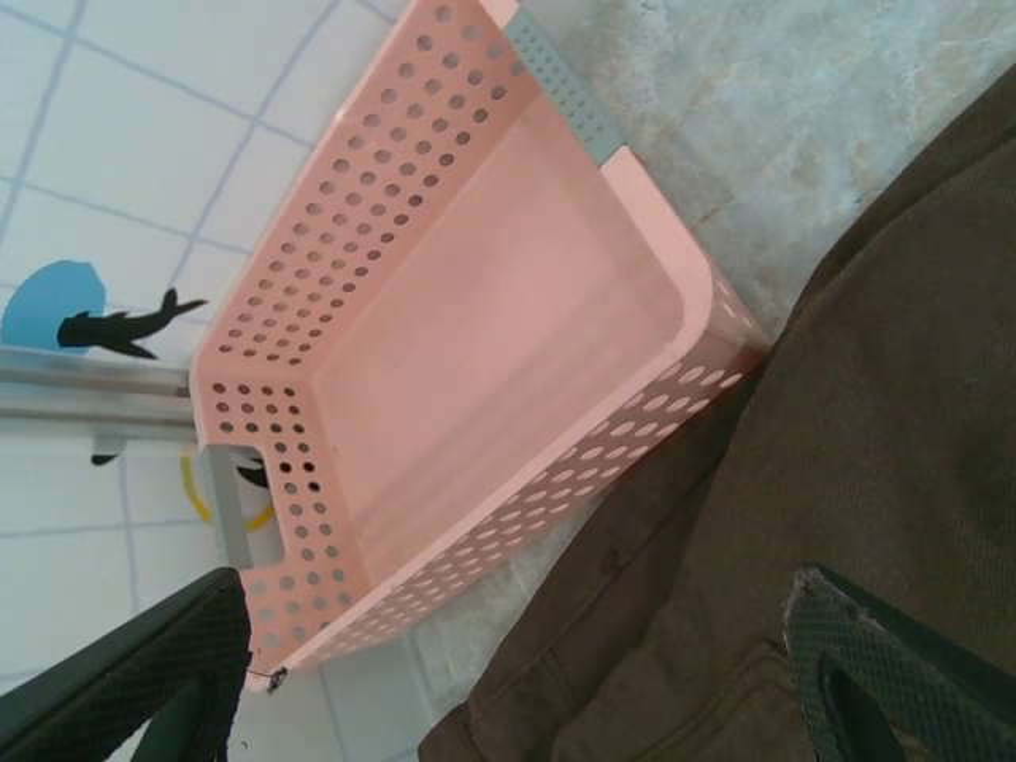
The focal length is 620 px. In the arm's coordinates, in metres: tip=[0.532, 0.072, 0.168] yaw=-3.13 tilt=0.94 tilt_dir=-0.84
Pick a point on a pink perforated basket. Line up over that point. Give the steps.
Pink perforated basket: pixel (473, 316)
Going straight down, the gripper lands at: (789, 551)
Error right in the image ~ -0.168 m
Error up in the image ~ 0.116 m
Image right, in the arm's axes = (cos(yaw), sin(yaw)) = (cos(-3.13), sin(-3.13)) = (-1.000, -0.012)
Image up, in the arm's axes = (-sin(yaw), cos(yaw)) = (0.012, -1.000)
Move = error right * image right + error up * image up = -0.168 * (-1.000, -0.012) + 0.116 * (0.012, -1.000) = (0.169, -0.114) m
Target = tip + move = (0.532, 0.072) + (0.169, -0.114) = (0.701, -0.042) m
Length of the move = sqrt(0.169**2 + (-0.114)**2) = 0.204 m
Lined up before moving (within 0.02 m)? 0.204 >= 0.02, so no
